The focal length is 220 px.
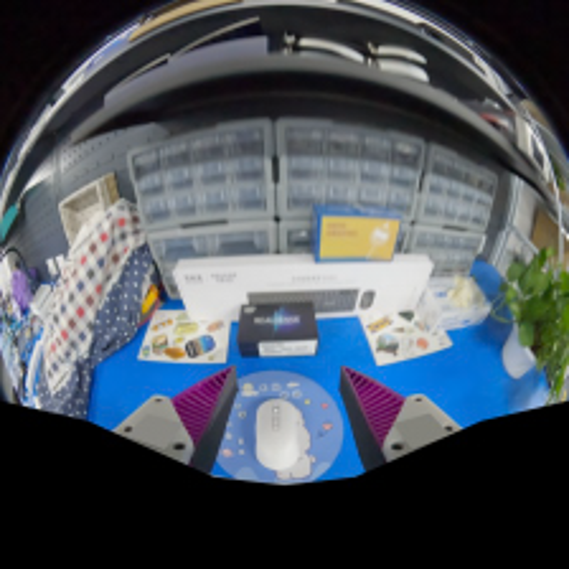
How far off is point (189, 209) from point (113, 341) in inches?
13.45

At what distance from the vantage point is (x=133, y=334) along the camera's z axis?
41.0 centimetres

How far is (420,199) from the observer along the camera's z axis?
367 mm

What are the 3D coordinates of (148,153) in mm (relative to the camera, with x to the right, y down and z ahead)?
(-249, -238, 294)

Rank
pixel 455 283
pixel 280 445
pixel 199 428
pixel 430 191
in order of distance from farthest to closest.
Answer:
pixel 455 283
pixel 430 191
pixel 280 445
pixel 199 428

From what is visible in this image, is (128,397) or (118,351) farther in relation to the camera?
(118,351)

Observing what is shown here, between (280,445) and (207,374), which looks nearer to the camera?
(280,445)

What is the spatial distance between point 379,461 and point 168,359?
43.5 centimetres

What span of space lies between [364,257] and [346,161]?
0.572 feet

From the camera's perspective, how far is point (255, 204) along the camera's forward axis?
0.381m

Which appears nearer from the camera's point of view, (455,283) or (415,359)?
(415,359)

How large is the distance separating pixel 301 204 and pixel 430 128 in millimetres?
448

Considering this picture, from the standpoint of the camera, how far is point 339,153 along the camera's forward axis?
318 mm

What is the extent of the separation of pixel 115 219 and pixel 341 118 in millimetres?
566

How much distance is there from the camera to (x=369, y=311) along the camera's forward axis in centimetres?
46.4

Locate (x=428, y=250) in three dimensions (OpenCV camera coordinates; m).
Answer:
(0.340, -0.080, 0.445)

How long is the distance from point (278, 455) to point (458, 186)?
2.006 ft

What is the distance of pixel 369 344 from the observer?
0.412m

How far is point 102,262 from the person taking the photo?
35.7 centimetres

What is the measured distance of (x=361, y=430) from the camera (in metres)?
0.089

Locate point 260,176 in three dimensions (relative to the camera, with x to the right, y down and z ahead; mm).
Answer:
(-42, -183, 347)

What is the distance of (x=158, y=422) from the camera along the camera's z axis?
0.073 metres

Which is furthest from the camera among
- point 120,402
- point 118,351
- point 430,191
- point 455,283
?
point 455,283
